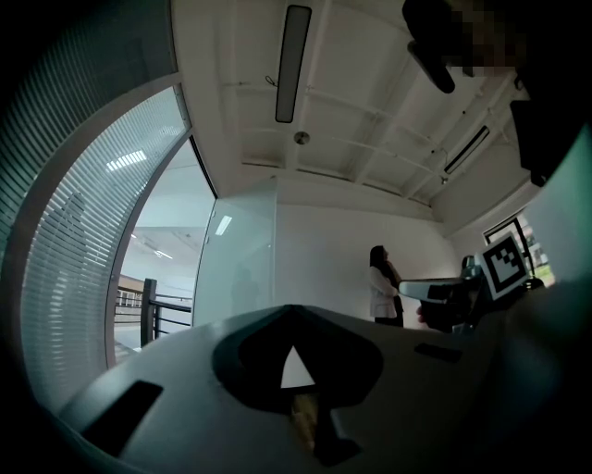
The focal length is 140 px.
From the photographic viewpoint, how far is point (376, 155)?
80.04 inches

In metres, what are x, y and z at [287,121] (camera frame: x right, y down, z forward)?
(-0.079, -1.238, 1.239)

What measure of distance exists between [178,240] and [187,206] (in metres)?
1.41

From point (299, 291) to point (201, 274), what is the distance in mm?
1067

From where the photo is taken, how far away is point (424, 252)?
210.7 centimetres

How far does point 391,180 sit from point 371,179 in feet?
1.79

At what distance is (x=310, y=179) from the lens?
2.62m

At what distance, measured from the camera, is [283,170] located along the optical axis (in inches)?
102.31

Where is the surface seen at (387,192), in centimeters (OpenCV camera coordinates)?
(218.1, -107.7, 286.6)

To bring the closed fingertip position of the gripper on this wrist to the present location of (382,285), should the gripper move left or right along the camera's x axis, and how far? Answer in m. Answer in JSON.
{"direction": "right", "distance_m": 0.873}

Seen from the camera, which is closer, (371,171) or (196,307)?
(196,307)

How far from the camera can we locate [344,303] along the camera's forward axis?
5.135ft

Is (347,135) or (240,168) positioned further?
(240,168)

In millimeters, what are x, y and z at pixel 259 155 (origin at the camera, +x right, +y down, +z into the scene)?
(-698, -1623, 2502)

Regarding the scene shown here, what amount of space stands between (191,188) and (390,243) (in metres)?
3.67

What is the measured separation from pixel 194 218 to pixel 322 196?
2.22 metres

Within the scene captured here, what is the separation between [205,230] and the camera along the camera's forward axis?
143.4cm

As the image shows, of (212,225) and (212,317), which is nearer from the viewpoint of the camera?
(212,317)

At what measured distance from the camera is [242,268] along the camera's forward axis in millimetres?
1075

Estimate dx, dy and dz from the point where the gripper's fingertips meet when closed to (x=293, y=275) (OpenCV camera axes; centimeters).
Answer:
(-2.0, 39.9, 152.4)

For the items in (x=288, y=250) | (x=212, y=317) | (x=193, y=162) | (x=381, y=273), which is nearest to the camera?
(x=212, y=317)

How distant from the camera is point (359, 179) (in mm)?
2601

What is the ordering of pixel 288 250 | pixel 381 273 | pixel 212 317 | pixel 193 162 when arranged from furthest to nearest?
pixel 193 162, pixel 288 250, pixel 381 273, pixel 212 317

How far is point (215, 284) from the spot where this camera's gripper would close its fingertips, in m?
1.29

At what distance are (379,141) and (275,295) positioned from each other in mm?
2773

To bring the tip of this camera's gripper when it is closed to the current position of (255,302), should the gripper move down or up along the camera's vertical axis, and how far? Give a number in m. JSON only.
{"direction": "down", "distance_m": 0.399}

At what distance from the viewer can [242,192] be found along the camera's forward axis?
1.46 m
